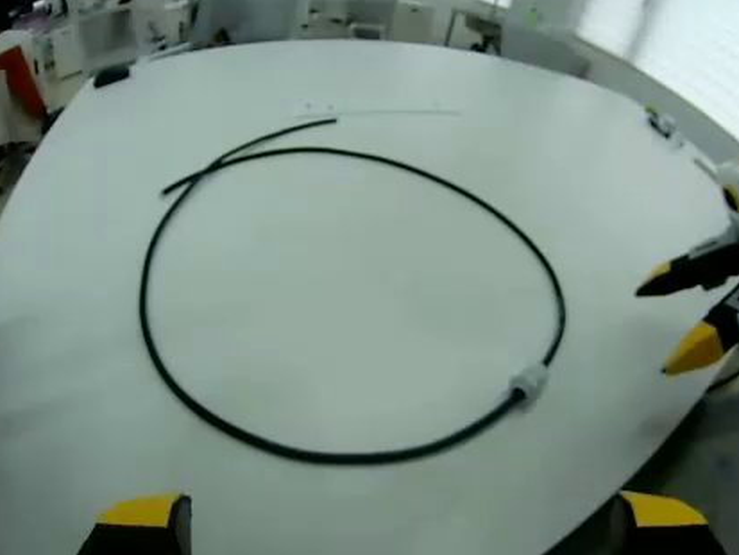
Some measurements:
Compute the depth of pixel (441, 369) in camera coordinates.
A. 46.5cm B. 25.5cm
B
the depth at pixel (399, 192)?
A. 40.3cm B. 85.7cm C. 58.8cm
A
Which is nearer in depth, pixel (152, 244) or pixel (303, 76)?
A. pixel (152, 244) B. pixel (303, 76)
A
How far off is pixel (97, 514) from whoever took this picture?
A. 8.2cm B. 15.1cm
B
